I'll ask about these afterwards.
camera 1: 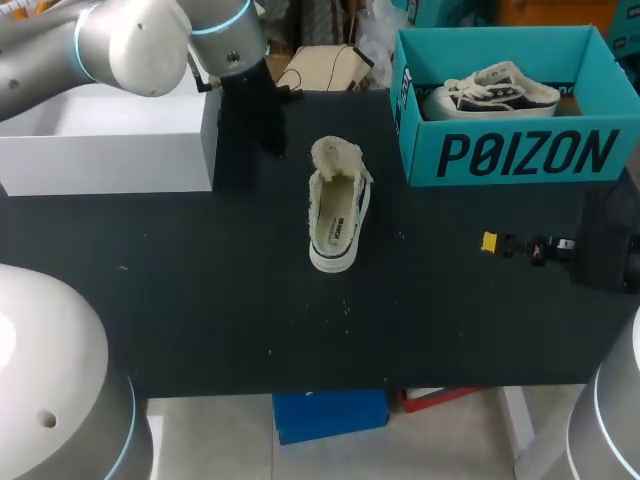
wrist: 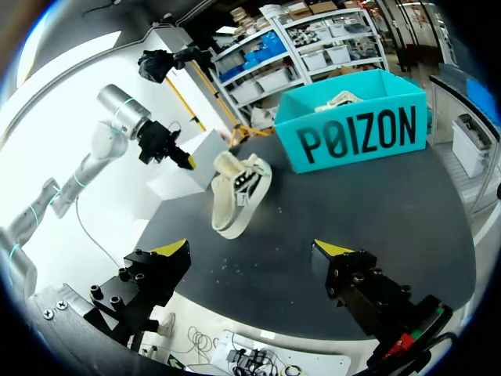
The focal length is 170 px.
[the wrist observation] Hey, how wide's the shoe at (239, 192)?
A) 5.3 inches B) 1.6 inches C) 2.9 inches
A
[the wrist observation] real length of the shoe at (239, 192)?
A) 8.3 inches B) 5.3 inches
A
